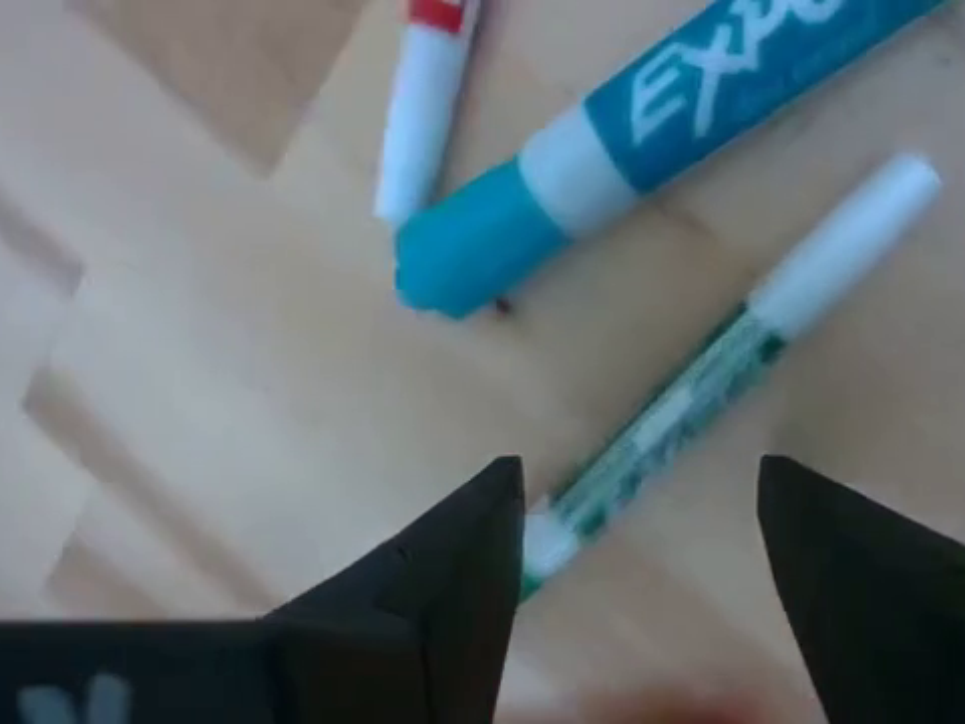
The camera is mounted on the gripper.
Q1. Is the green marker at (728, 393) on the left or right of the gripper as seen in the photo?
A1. right

